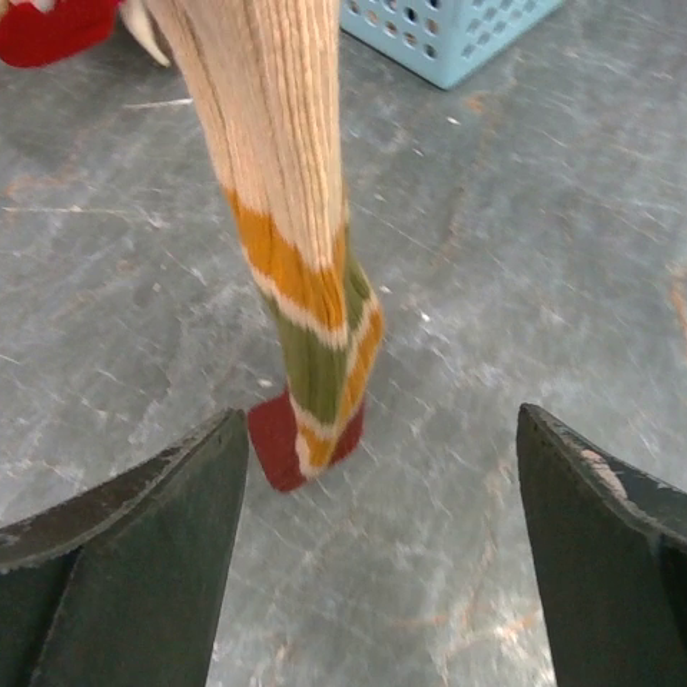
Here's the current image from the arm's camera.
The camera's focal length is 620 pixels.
### How far forward must the end effector still travel before its fingertips draw even with the blue basket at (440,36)?
10.4 inches.

### Looking at the image, is the blue basket situated on the gripper's left or right?
Right.

